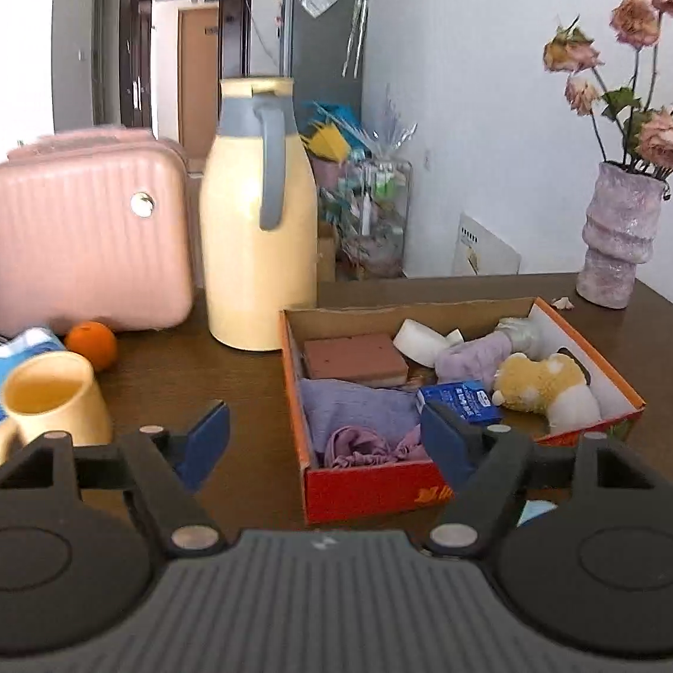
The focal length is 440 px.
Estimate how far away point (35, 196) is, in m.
0.422
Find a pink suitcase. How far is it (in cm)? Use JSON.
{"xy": [74, 230], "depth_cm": 45.5}
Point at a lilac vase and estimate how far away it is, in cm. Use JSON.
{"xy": [624, 211], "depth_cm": 58.8}
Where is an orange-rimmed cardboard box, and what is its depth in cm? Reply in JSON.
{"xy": [353, 492], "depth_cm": 30.4}
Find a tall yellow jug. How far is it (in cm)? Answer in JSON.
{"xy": [258, 190], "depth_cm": 43.8}
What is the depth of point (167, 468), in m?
0.077
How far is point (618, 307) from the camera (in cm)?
66.1
